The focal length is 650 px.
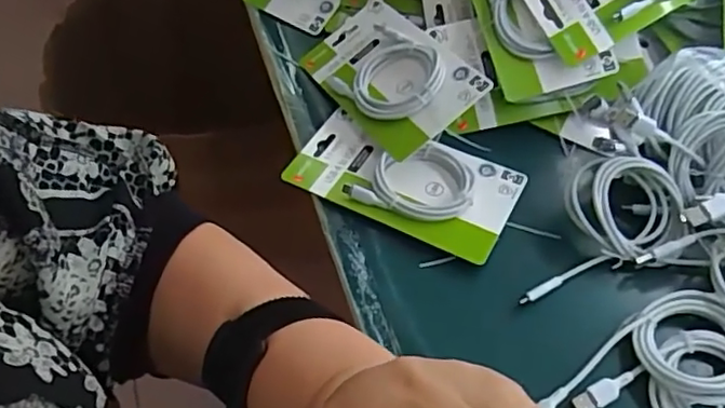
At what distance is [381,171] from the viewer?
0.527 meters

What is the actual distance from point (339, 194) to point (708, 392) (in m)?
0.290

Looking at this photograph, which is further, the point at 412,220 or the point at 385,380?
the point at 412,220

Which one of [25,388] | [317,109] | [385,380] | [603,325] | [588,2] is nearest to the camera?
[385,380]

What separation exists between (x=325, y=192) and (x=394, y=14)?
7.88 inches

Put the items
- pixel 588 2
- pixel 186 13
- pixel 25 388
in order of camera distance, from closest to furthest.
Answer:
pixel 25 388 → pixel 588 2 → pixel 186 13

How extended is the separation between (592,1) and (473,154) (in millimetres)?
161

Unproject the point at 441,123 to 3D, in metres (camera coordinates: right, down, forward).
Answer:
(0.063, -0.065, 0.520)

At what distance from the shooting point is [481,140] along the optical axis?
56.5cm

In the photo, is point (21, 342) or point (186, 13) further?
point (186, 13)

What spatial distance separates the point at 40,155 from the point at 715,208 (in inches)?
17.18

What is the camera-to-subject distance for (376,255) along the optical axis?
19.77 inches

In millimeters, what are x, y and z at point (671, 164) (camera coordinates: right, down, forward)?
(241, -31, 504)

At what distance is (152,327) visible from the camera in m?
0.345

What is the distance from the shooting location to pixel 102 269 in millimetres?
314

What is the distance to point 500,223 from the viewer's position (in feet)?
1.662

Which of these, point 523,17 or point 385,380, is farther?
point 523,17

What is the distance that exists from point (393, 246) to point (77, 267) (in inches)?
9.93

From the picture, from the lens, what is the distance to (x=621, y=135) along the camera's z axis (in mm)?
488

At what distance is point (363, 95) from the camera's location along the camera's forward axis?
22.11 inches

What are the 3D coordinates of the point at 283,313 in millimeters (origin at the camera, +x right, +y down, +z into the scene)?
(-34, 48, 285)

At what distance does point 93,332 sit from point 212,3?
1.105 m

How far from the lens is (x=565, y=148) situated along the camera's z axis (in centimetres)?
56.9
